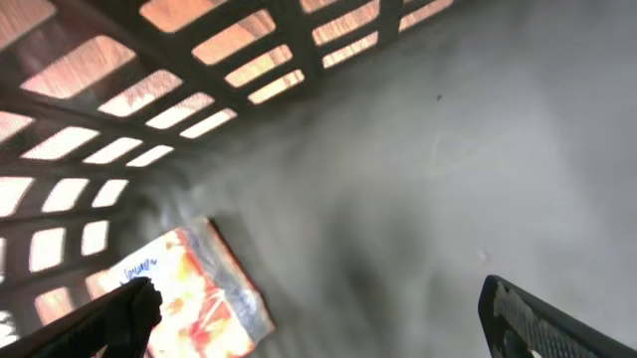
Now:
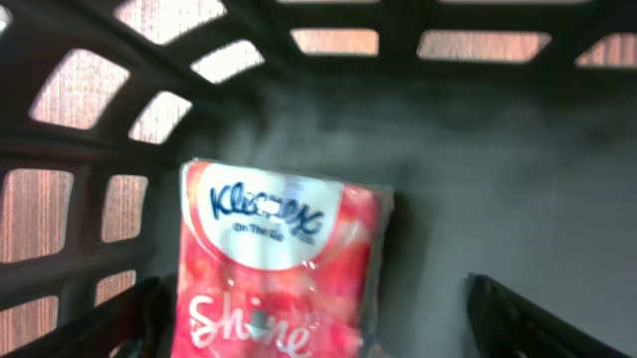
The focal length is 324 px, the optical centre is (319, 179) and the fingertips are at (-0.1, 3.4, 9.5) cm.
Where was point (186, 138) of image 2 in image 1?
[116, 238]
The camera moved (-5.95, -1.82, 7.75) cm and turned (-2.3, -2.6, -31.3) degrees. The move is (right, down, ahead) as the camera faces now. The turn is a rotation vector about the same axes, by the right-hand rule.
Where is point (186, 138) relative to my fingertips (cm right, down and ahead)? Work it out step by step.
Same point in image 1: (116, 238)
Lens distortion: too large to triangulate
Depth by eye ~ 10.1 cm
Right of the camera = (x - centre x) * depth / focal length = (186 - 319) * 10.1 / 324 = -4.1 cm
Down from the camera = (y - centre y) * depth / focal length = (138 - 179) * 10.1 / 324 = -1.3 cm
Offset = (right, down, depth) - fingertips = (-4.1, -1.3, 10.1) - (-0.1, 3.4, 9.5) = (-4.0, -4.7, 0.6) cm
Would the fingertips close on that exact spot? no
